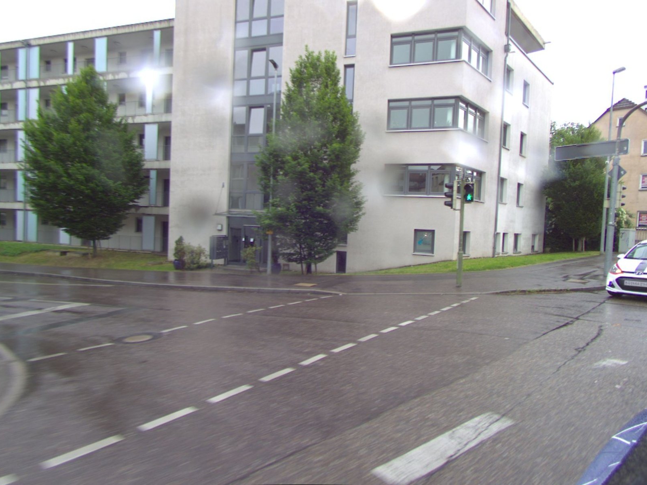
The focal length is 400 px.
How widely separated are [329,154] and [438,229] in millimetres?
6486

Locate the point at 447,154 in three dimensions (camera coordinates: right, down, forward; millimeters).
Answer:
(5496, -3755, 18172)

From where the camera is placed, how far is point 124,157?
847 inches

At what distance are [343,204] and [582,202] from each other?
707 inches

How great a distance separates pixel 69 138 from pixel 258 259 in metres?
11.6

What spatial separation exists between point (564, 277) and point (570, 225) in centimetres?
1519

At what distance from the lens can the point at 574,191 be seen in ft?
82.8

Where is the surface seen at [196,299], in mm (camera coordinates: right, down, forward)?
(-3473, 1493, 10820)

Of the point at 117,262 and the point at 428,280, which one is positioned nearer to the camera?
the point at 428,280

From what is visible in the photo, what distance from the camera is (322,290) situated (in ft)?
39.9

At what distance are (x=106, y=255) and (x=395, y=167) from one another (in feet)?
57.3

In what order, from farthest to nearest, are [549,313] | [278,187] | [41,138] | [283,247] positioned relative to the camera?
[41,138] > [283,247] > [278,187] > [549,313]

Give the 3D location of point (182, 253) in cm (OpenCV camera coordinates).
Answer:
(-676, 51, 1892)

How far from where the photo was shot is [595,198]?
24.7 m

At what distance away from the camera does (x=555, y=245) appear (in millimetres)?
29346

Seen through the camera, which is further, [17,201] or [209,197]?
[17,201]

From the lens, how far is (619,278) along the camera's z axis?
1068 centimetres

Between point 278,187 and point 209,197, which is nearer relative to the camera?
point 278,187

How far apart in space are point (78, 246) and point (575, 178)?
32.1 m

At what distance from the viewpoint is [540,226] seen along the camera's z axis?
27.5 m

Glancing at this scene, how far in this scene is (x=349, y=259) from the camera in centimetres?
1958

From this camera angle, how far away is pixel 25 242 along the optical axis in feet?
90.0

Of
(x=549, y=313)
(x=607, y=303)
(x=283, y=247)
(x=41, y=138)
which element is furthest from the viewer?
(x=41, y=138)
